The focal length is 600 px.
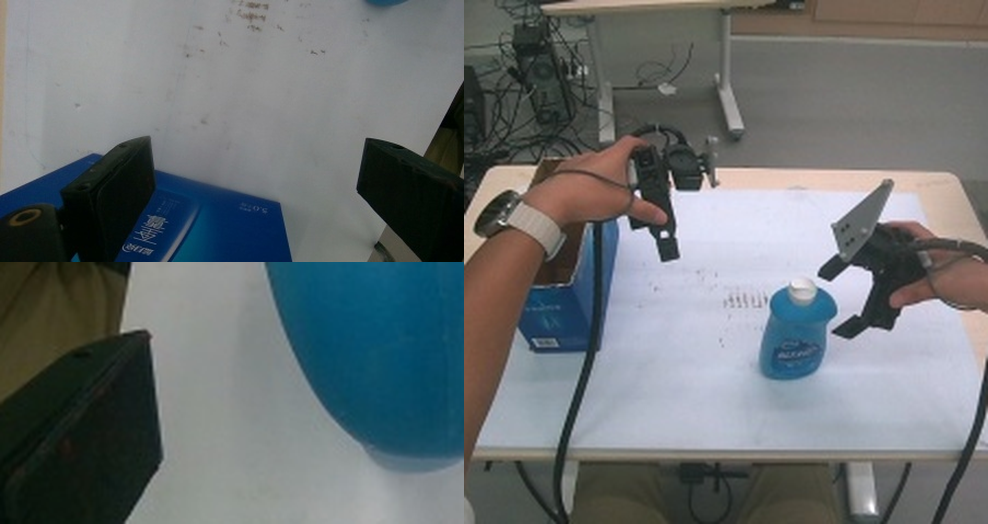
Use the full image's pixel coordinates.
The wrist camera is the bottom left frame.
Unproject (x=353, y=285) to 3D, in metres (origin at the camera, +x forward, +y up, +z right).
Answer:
(0.079, 0.015, 0.016)

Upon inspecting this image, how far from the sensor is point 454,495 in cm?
22.5

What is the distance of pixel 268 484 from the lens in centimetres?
24.6

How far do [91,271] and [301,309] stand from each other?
380 millimetres

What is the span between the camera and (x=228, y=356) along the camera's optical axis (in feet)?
0.851

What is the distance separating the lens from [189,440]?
258 millimetres

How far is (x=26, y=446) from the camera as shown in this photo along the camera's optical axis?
0.073 m

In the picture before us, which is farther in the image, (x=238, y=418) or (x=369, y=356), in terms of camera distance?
(x=238, y=418)

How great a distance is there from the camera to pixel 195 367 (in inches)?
10.33

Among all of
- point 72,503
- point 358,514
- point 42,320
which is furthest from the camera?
point 42,320

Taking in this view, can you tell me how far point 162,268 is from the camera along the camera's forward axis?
0.274m

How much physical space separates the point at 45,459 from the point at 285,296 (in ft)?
0.128

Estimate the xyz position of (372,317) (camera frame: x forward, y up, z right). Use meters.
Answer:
(0.080, 0.010, 0.019)

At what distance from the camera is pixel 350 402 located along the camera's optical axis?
0.296 ft

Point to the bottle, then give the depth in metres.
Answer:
(421,282), 0.075 metres

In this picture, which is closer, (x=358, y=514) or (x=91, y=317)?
(x=358, y=514)

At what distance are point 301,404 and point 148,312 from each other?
8.0 centimetres

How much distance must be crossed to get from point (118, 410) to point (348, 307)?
0.035 metres
